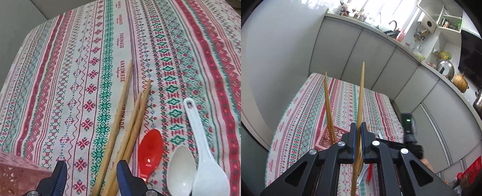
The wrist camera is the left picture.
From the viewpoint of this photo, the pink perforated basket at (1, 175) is 105mm away.
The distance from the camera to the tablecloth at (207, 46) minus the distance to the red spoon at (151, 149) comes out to 55mm.
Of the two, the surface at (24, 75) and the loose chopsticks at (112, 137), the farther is the surface at (24, 75).
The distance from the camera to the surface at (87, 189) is 163mm.
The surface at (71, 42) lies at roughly 316mm from the camera.
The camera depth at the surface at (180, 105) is 188mm.
